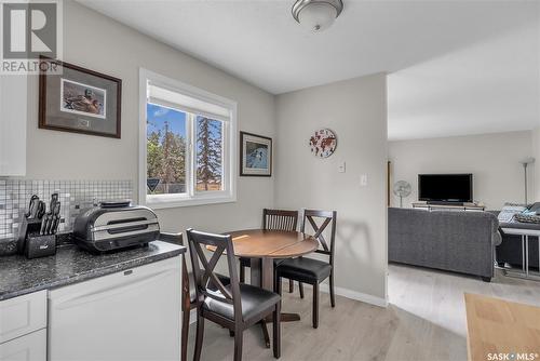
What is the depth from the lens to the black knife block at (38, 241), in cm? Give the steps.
Edge pixels: (45, 214), (45, 256)
Real size across the view ≈ 21.0 cm
Apparent size = 256 - 214 = 42 px
Focal length ≈ 270 px
Depth = focal length · real size / apparent size = 270 · 21.0 / 42 = 135.0 cm
